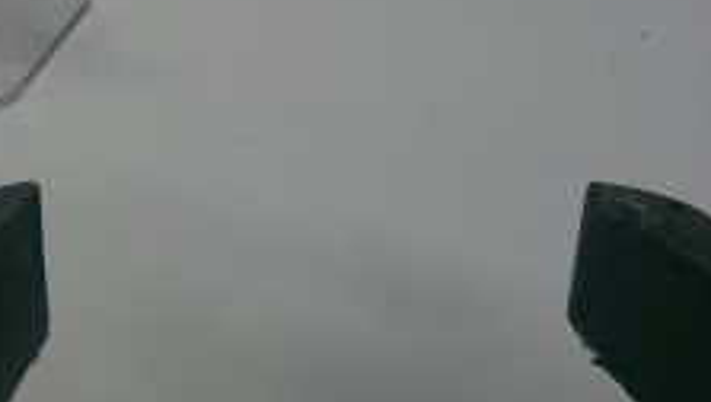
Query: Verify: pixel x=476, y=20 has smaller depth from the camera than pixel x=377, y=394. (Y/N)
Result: N
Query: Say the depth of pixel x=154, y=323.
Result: The photo places pixel x=154, y=323 at a depth of 17.1 centimeters.
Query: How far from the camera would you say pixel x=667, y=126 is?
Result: From the lens, pixel x=667, y=126 is about 21.3 centimeters away.
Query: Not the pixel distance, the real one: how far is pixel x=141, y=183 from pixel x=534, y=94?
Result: The direct distance between pixel x=141, y=183 and pixel x=534, y=94 works out to 12.1 centimeters.
